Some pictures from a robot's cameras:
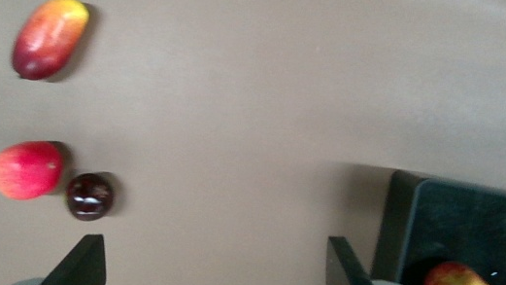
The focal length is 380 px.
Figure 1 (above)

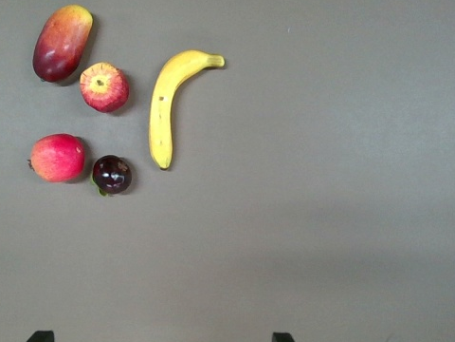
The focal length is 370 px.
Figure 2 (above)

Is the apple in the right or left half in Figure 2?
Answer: left
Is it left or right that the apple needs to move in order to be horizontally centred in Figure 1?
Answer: left
